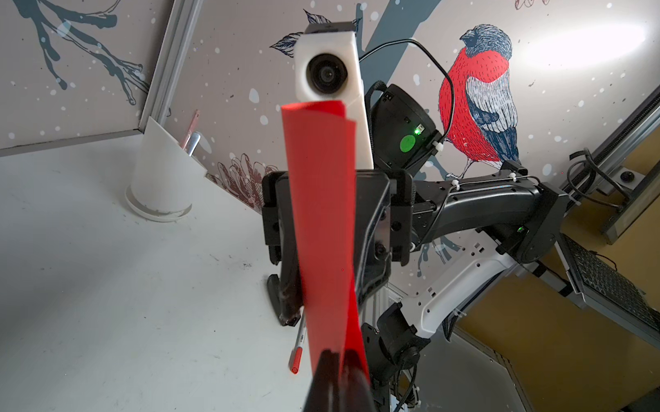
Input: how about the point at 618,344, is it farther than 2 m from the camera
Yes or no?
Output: No
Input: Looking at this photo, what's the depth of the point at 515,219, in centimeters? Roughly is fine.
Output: 37 cm
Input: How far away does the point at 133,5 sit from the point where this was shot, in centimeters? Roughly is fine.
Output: 63 cm
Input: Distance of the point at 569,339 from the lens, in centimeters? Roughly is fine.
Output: 83 cm
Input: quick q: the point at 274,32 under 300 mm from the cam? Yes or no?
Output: No
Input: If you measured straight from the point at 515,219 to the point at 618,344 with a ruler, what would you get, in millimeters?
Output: 856 mm
